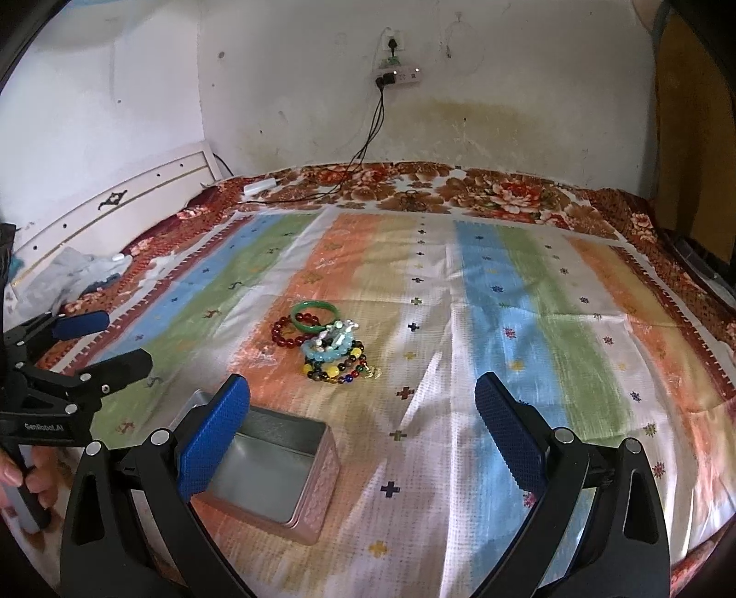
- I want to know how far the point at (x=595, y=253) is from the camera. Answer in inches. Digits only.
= 22.7
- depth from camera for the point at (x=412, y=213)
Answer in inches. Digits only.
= 30.5
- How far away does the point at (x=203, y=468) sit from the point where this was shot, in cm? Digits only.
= 6.5
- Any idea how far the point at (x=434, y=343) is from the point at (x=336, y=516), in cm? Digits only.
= 24.2
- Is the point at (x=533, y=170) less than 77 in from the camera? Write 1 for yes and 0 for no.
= 1
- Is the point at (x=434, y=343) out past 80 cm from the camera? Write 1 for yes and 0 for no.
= 0
